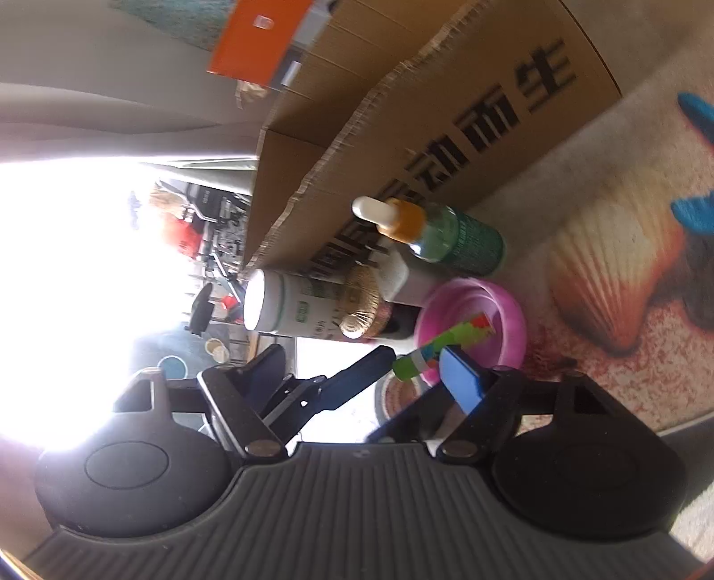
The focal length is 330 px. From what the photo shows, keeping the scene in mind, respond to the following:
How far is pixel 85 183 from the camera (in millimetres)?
1680

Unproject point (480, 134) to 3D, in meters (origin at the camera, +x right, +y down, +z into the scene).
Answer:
(0.063, -0.073, 0.157)

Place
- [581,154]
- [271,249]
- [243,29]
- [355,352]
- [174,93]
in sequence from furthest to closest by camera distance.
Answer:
1. [174,93]
2. [243,29]
3. [355,352]
4. [271,249]
5. [581,154]

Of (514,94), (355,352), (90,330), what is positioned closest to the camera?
(514,94)

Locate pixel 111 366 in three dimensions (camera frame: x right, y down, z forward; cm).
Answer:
(-175.4, 66.1, 180.2)

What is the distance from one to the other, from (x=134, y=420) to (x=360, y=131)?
147mm

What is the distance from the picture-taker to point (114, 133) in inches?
41.92

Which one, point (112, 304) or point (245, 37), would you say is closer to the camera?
point (245, 37)

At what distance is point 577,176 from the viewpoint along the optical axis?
0.154 m

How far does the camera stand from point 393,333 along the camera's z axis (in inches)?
9.73

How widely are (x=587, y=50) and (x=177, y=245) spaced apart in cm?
222.3

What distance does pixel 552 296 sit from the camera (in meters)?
0.160

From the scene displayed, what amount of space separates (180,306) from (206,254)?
0.589 m

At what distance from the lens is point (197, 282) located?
7.047ft

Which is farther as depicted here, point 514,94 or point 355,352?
point 355,352

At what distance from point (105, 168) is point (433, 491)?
5.462 ft

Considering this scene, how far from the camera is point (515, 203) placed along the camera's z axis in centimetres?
19.1

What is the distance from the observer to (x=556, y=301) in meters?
0.158

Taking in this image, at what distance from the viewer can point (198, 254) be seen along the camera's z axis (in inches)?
75.17

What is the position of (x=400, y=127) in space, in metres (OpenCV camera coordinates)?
(0.019, -0.070, 0.151)

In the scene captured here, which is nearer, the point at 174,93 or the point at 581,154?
the point at 581,154

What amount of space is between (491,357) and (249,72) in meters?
1.097

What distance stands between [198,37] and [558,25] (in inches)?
74.54
